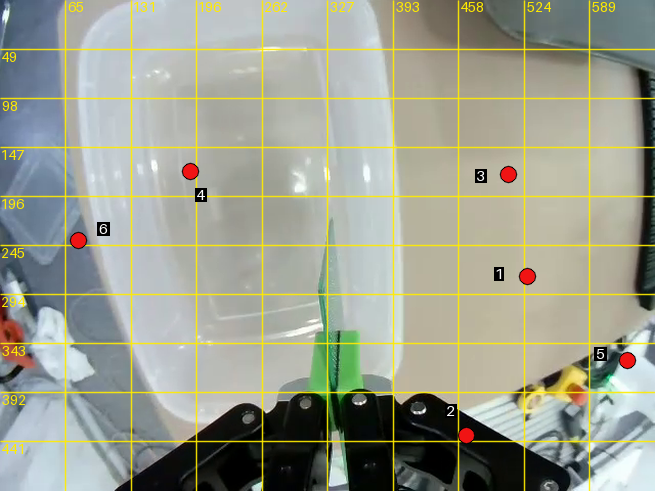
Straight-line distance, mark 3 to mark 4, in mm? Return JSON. {"result_mm": 340}
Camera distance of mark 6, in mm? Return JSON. {"result_mm": 1172}
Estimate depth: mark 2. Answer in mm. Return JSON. {"result_mm": 88}
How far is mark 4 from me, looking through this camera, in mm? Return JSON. {"result_mm": 324}
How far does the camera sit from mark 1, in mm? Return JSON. {"result_mm": 429}
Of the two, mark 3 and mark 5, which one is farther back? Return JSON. {"result": "mark 5"}
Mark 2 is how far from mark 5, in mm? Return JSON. {"result_mm": 952}
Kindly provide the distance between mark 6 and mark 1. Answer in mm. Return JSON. {"result_mm": 1403}
